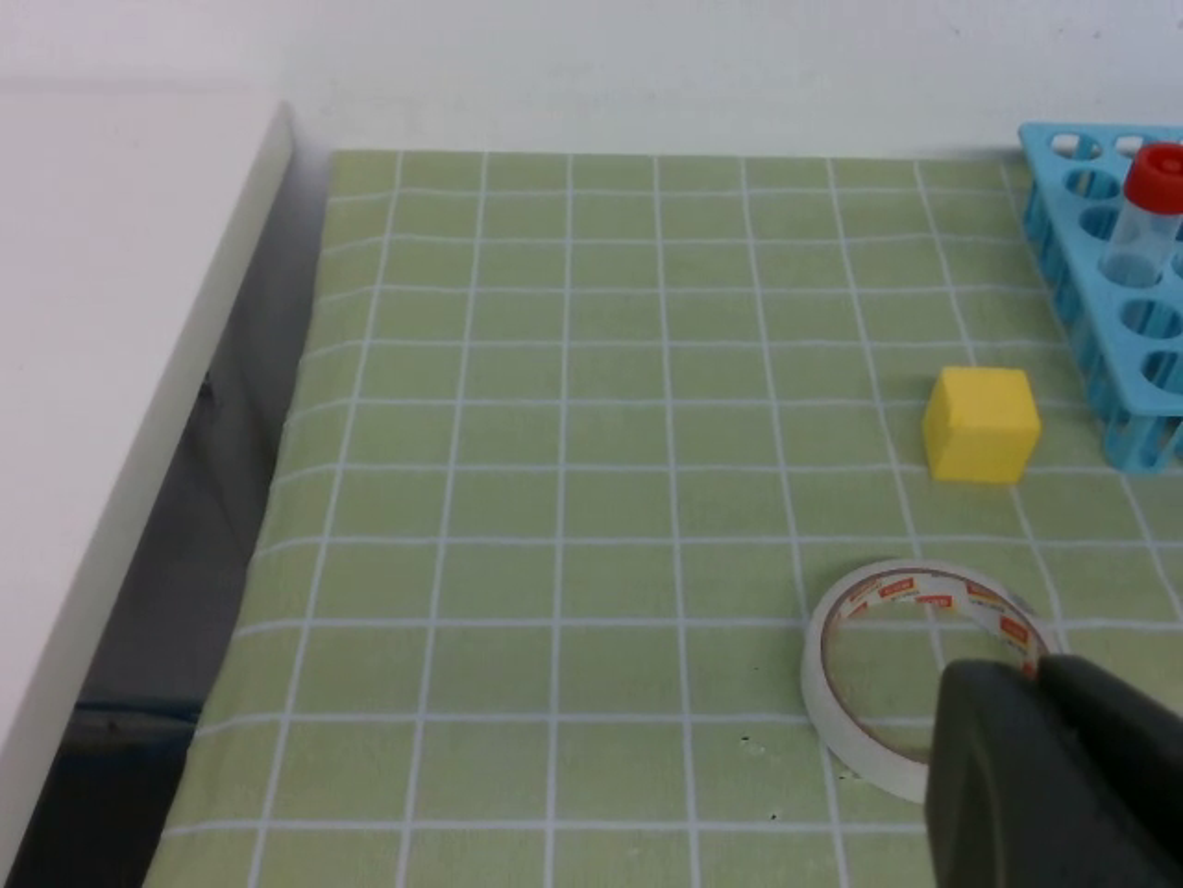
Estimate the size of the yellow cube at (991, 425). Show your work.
Physical span ≈ 5.1 cm
Edges: (925, 421), (1039, 428)
Apparent span = sqrt((1039 - 925)^2 + (428 - 421)^2) = 114 px
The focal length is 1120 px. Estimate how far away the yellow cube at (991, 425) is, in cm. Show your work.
Distance = focal length * physical span / apparent span = 1120 * 5.1 / 114 = 50.1 cm
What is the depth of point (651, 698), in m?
0.44
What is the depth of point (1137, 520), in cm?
50.0
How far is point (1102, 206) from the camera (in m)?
0.58
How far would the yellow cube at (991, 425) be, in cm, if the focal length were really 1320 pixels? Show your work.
Distance = focal length * physical span / apparent span = 1320 * 5.1 / 114 = 59.1 cm
